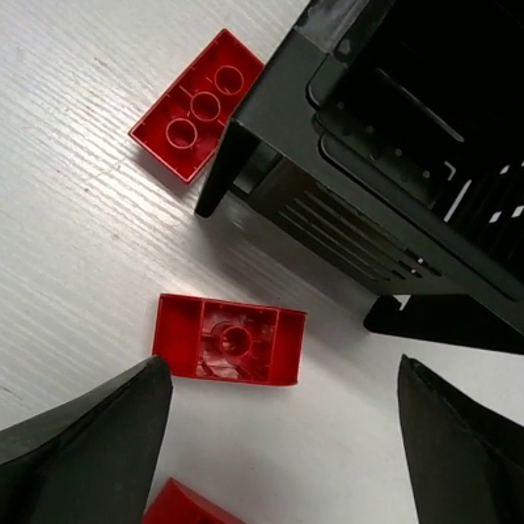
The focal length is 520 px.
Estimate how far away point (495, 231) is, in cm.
18.5
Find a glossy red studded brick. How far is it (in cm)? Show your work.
Pixel: (180, 130)
Endpoints: (158, 159), (251, 54)
Size in the image = √((251 − 158)² + (159 − 54)²) = 140 px
Physical size ≈ 6.2 cm
Distance from the camera = focal length × physical size ÷ size in the image = 520 × 6.2 ÷ 140 = 23.0 cm
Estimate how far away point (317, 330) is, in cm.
25.8
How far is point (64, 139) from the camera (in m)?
0.224
